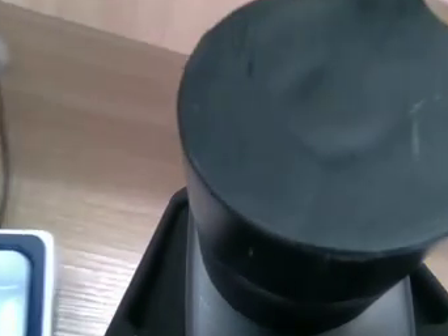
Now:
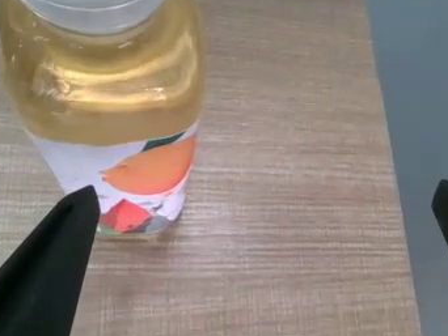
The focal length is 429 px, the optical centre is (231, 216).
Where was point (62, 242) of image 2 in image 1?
on the gripper
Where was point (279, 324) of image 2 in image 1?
out of view
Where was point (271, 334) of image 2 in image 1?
out of view
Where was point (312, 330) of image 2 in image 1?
out of view
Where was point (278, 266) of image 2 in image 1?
out of view
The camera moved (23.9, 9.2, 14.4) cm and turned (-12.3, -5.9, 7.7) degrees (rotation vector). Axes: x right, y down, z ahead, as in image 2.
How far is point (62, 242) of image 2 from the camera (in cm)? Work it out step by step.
Same point in image 1: it moves with the camera, so can't triangulate
Depth ≈ 9.5 cm
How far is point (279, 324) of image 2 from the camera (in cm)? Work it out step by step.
Same point in image 1: out of view, so can't triangulate
Depth ≈ 25.4 cm
